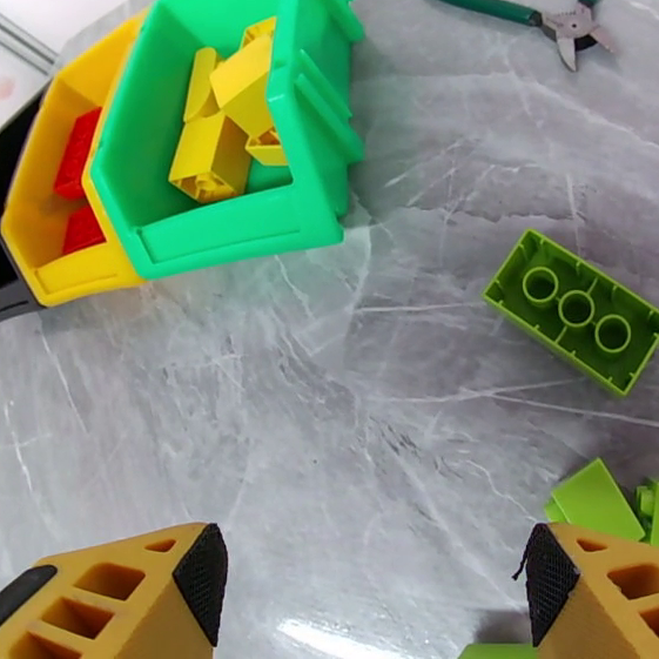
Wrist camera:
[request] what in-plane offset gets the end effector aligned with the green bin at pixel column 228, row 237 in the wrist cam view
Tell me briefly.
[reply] Shift 6.6 cm to the left and 1.3 cm up.
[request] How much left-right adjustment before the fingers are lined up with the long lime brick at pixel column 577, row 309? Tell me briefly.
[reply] Probably 7.0 cm to the right.
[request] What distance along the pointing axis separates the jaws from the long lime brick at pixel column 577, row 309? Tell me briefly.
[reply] About 8.7 cm, forward only.
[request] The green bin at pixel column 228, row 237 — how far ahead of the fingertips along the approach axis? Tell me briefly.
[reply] Looks like 14.8 cm.
